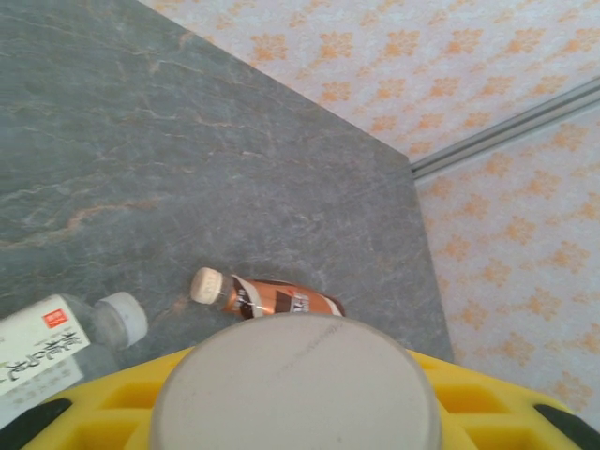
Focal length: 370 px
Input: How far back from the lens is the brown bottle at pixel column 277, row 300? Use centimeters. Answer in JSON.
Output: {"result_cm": 35.8}
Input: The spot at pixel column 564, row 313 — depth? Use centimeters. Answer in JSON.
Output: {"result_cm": 62.2}
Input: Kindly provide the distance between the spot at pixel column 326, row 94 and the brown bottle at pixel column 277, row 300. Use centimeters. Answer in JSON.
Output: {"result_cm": 39.0}
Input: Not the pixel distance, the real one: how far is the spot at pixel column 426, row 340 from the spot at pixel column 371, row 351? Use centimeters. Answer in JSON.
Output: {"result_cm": 63.0}
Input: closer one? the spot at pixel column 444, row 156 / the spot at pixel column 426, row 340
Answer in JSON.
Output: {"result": "spot at pixel column 426, row 340"}
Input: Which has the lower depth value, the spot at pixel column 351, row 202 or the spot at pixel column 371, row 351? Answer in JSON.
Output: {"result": "spot at pixel column 371, row 351"}
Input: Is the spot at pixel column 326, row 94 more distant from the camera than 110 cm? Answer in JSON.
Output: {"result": false}
